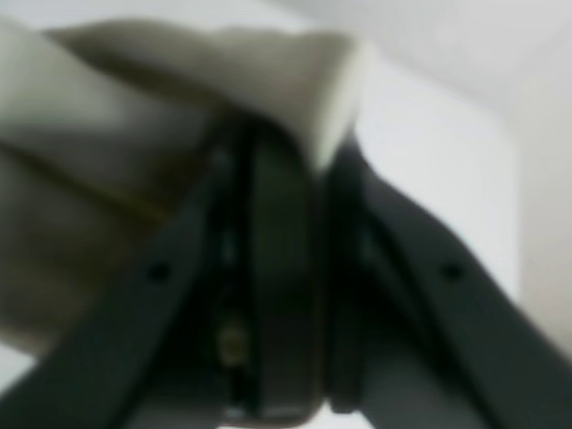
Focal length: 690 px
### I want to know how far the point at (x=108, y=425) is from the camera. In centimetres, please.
6.3 cm

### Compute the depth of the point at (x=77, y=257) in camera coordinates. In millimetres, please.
137 mm

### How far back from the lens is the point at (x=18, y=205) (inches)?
5.3 in

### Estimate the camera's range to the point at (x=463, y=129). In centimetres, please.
65.7 cm

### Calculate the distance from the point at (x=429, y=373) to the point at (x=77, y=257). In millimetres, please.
85 mm

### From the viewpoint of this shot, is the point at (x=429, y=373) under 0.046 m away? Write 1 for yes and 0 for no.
0

